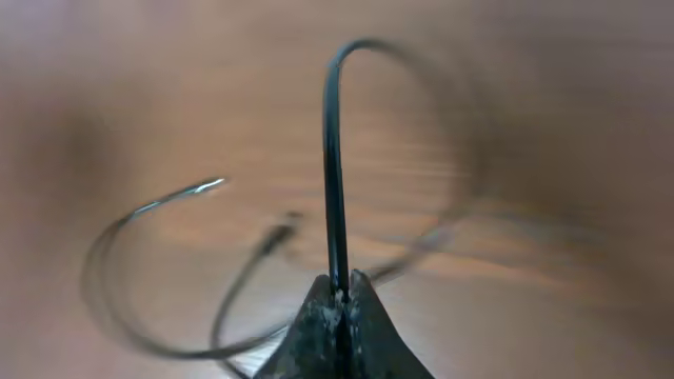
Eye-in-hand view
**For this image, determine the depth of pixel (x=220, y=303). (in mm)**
282

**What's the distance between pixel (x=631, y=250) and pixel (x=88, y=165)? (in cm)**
46.5

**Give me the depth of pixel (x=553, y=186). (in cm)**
24.8

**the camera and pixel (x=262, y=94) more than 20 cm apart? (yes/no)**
yes

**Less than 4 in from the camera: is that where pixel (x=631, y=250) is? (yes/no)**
no

